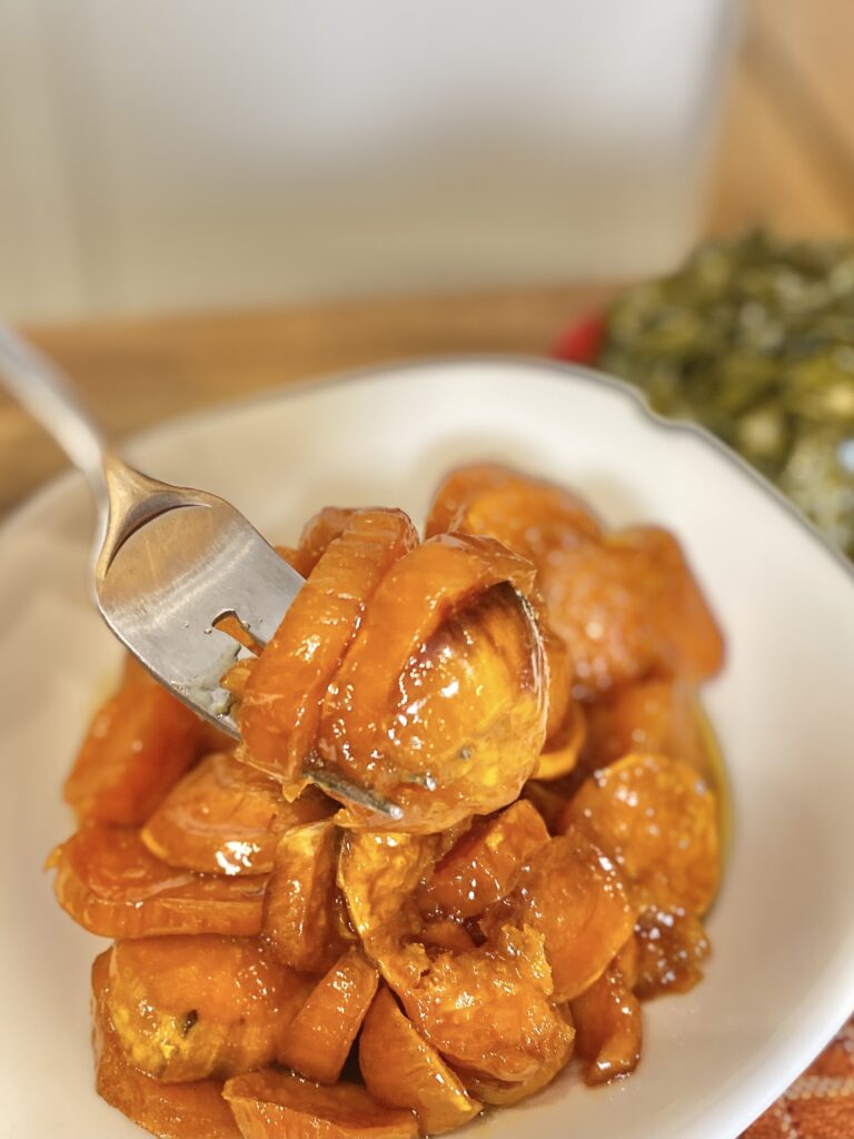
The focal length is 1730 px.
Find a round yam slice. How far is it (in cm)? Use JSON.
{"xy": [440, 689], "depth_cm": 24.5}
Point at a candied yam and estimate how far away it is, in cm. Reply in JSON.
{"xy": [317, 641], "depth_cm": 24.5}
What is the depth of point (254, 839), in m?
0.28
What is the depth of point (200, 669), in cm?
27.2
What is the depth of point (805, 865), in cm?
29.3
